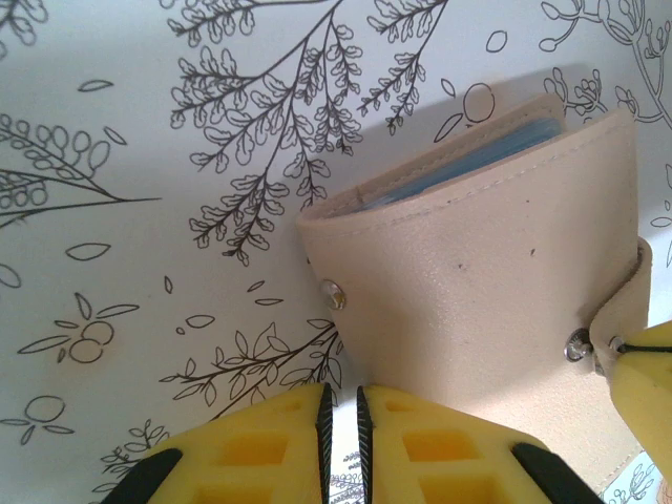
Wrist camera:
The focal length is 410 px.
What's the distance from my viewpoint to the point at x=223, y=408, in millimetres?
Somewhere near 88 mm.
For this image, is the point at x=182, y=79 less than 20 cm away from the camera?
Yes
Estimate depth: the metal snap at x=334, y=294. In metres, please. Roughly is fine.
0.08 m from the camera.
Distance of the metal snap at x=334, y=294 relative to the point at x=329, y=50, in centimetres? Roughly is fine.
5 cm or so.
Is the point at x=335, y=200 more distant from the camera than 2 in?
Yes
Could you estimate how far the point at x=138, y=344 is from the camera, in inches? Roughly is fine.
I'd estimate 3 in.
